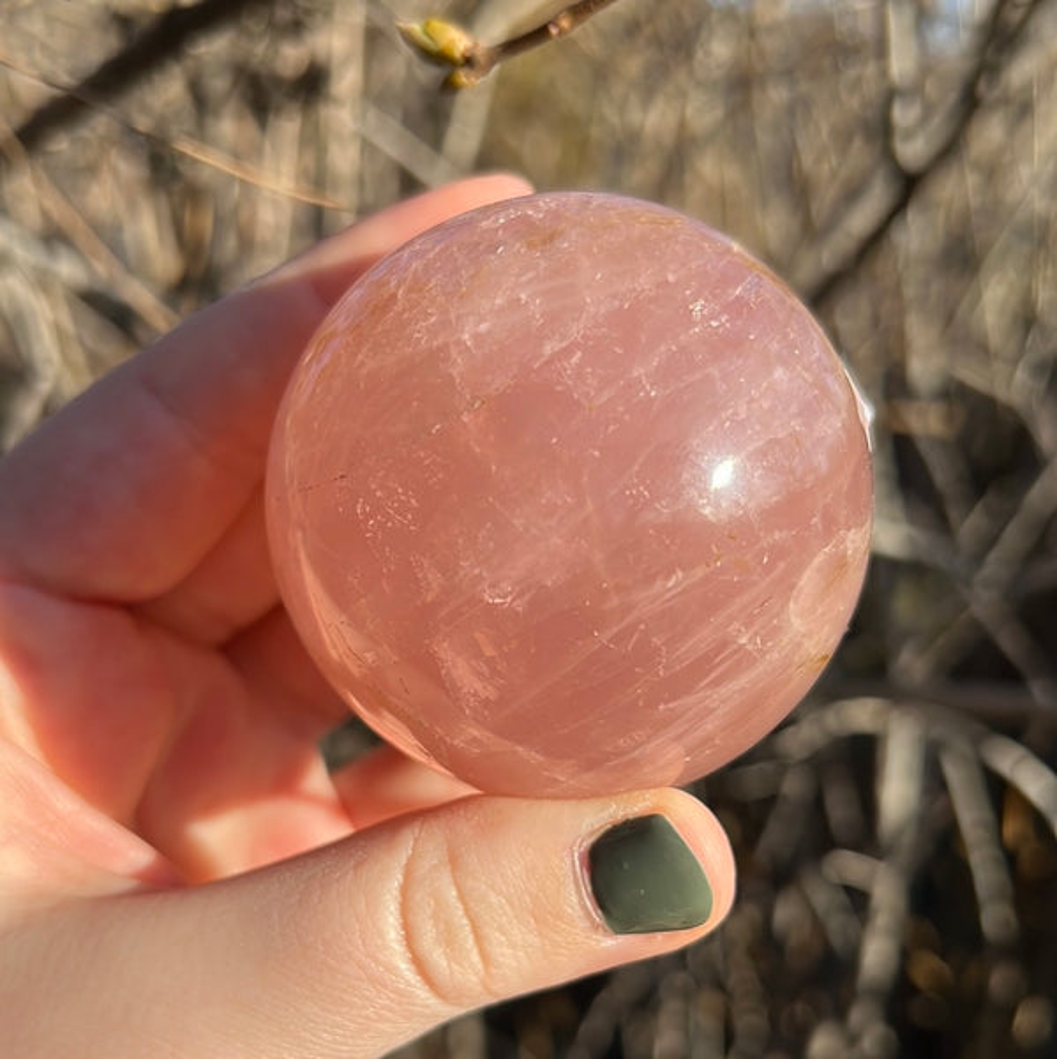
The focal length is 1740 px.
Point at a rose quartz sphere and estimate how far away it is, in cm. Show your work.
Position in the image: (569, 500)
Edges: (309, 346), (833, 648)
Apparent span = √((833 - 309)² + (648 - 346)²) = 605 px
Physical span ≈ 6.3 cm
Depth = focal length · physical span / apparent span = 1740 · 6.3 / 605 = 18.1 cm
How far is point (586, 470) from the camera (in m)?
0.175
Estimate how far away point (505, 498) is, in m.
0.176
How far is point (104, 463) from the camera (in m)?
0.245
